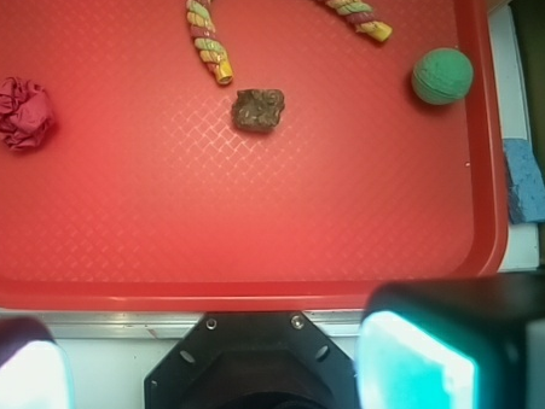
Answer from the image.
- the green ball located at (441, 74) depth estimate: 294 mm
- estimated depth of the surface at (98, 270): 279 mm
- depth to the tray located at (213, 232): 294 mm
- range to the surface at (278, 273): 299 mm
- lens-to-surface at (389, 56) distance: 325 mm
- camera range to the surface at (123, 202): 285 mm
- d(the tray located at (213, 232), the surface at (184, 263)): 31 mm
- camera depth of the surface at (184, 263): 289 mm
